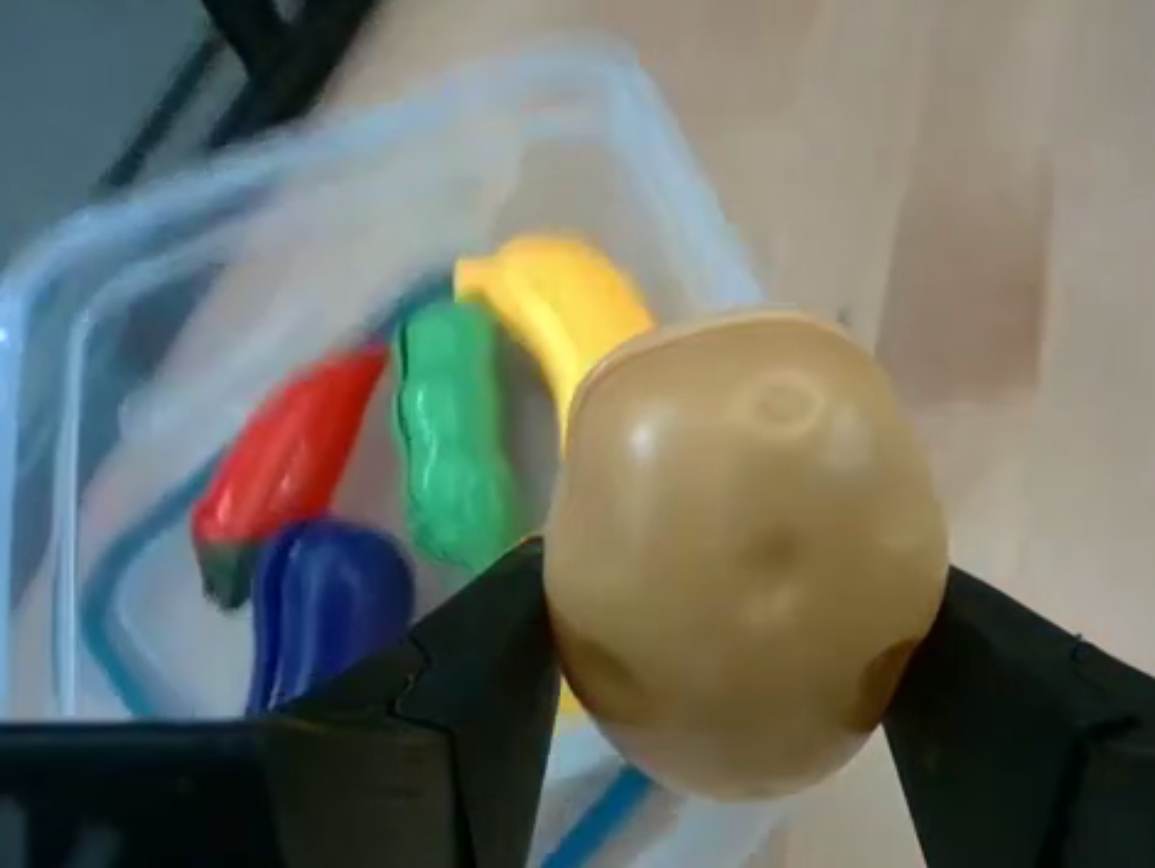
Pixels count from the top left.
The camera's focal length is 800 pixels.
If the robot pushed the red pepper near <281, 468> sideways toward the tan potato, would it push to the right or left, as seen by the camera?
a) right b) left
a)

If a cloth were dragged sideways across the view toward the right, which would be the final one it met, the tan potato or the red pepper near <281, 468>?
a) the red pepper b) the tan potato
b)

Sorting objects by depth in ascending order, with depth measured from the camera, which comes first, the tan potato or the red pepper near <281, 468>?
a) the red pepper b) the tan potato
b)

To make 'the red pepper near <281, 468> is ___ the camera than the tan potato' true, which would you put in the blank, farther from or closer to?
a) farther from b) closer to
a)

